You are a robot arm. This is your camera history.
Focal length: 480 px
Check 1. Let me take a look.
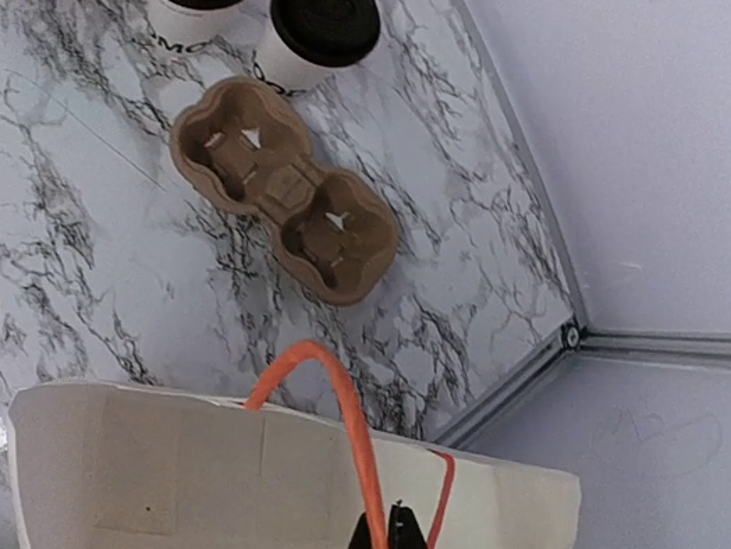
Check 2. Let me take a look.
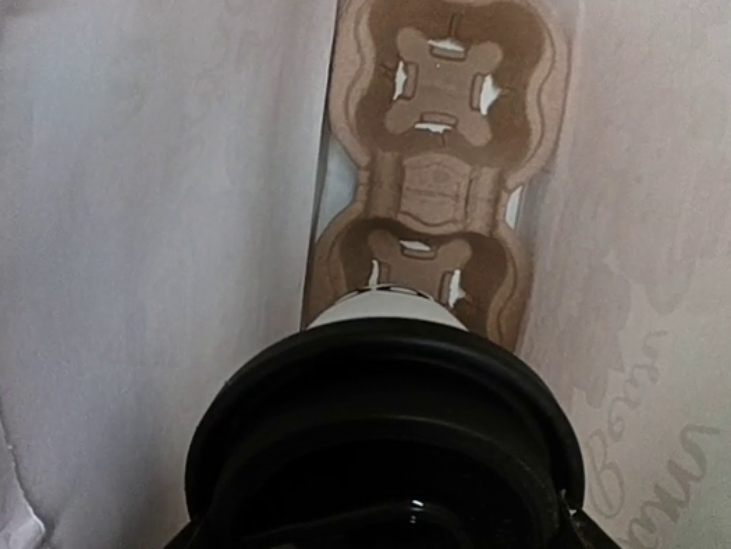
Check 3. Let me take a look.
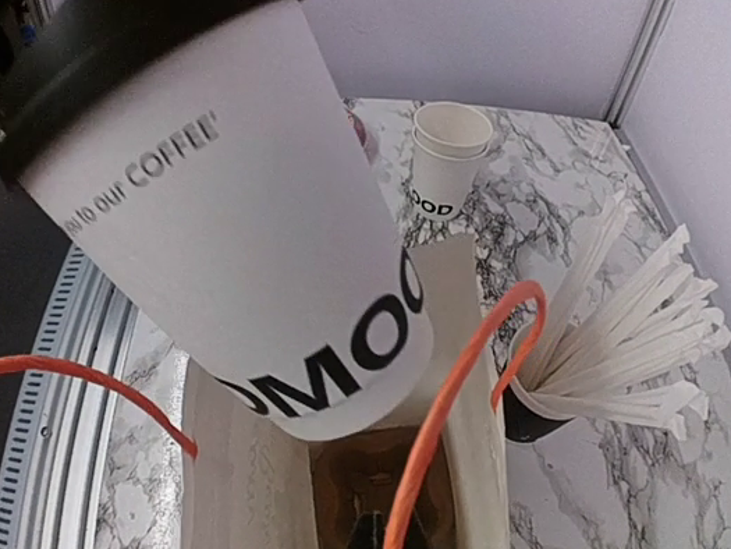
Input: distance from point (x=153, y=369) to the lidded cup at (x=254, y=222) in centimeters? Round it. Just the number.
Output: 41
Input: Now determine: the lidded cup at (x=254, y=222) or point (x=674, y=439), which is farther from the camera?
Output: point (x=674, y=439)
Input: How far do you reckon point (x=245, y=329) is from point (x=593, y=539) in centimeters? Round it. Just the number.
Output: 42
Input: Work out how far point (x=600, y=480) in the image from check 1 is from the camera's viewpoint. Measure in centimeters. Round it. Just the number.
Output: 40
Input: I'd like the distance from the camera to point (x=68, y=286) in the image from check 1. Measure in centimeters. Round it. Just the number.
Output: 33
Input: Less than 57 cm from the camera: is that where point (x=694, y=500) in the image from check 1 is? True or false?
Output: True.
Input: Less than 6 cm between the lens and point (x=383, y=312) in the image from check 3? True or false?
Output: False.
